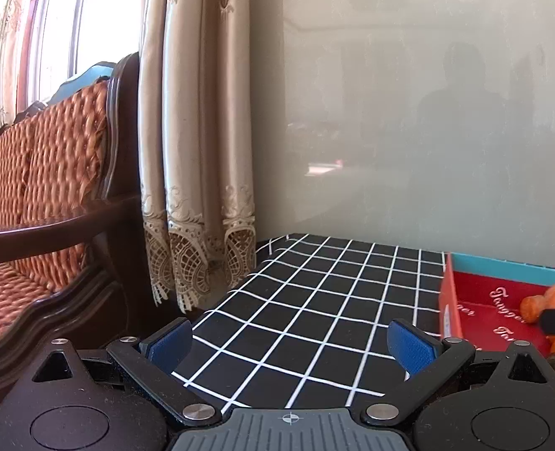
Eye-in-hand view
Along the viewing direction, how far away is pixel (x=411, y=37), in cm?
About 42.8cm from the camera.
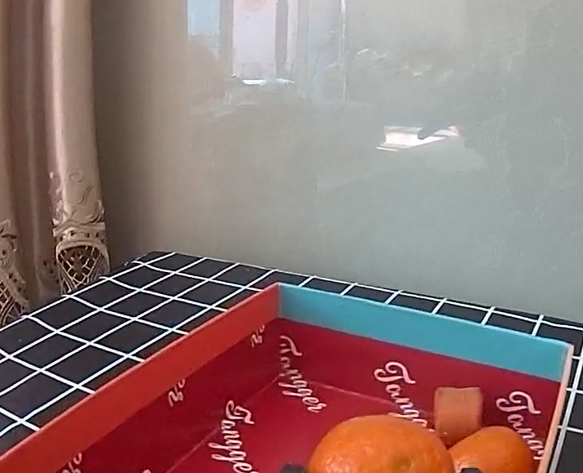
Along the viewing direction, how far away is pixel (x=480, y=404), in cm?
About 26.6cm from the camera.
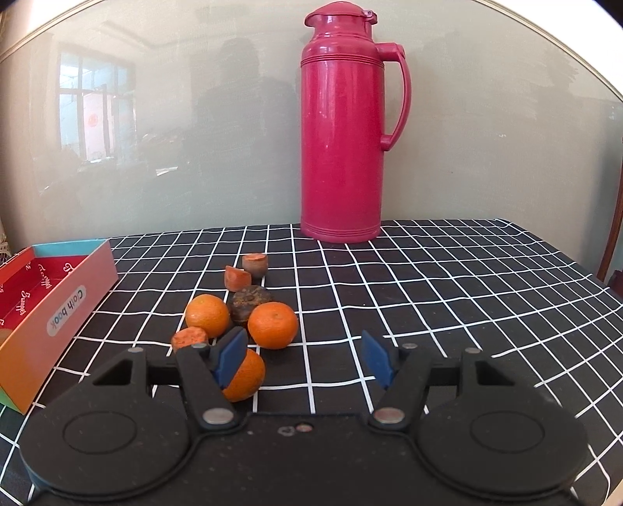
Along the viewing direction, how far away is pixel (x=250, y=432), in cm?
About 5.1cm from the camera.
